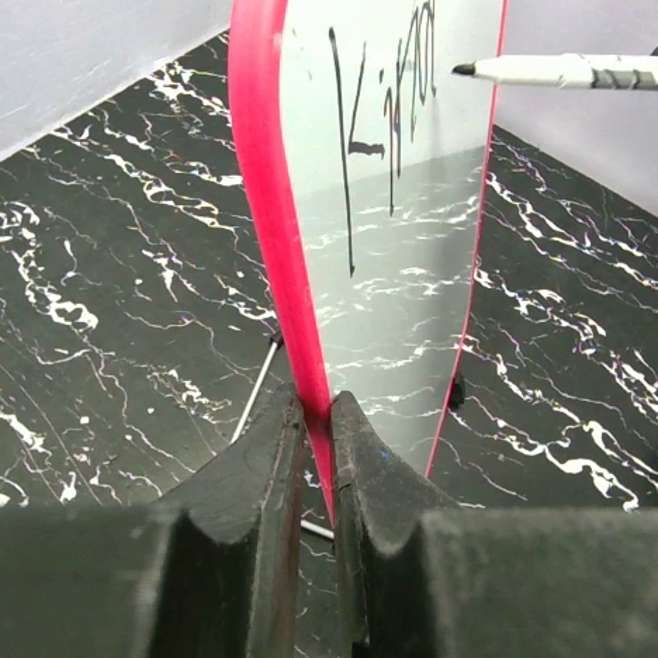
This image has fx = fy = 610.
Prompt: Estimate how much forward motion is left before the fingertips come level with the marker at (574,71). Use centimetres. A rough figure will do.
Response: about 9 centimetres

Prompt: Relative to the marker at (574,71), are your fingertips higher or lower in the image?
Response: lower

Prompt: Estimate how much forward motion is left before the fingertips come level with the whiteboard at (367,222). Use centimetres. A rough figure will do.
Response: about 3 centimetres

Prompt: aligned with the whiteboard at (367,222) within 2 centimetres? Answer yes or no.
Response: no

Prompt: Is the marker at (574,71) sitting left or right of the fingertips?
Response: right

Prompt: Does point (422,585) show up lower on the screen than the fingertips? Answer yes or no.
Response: yes

